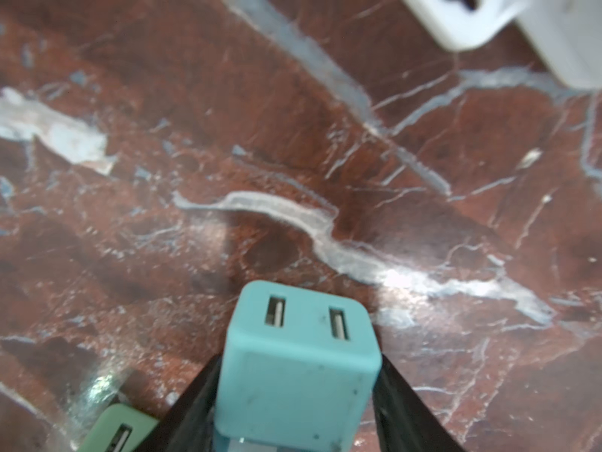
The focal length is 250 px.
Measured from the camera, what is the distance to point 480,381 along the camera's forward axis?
9.8cm

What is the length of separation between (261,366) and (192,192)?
0.157 ft

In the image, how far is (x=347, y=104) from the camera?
0.063 metres

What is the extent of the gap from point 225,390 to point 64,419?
0.108 metres

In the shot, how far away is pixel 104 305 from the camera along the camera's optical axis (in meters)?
0.089

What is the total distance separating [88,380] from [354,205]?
12.5cm

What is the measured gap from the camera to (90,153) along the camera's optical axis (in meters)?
0.069

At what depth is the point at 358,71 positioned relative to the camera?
60mm

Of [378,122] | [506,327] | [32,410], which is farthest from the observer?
[32,410]

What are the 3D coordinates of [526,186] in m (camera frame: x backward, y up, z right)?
(-0.069, 0.010, 0.062)

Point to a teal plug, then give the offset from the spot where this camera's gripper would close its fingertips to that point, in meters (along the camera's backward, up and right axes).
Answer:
[297, 368], offset (0.030, 0.017, 0.000)

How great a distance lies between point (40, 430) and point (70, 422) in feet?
0.058

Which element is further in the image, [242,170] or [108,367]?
[108,367]

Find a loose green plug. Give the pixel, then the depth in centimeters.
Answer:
(115, 429), 10.0 centimeters

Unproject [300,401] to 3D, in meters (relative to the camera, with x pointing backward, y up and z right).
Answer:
(-0.067, -0.043, 0.000)

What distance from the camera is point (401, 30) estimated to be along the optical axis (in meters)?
0.057

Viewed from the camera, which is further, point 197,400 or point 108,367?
point 108,367

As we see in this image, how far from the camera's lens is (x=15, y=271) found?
8.4 cm

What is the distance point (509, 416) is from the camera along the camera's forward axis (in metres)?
0.105
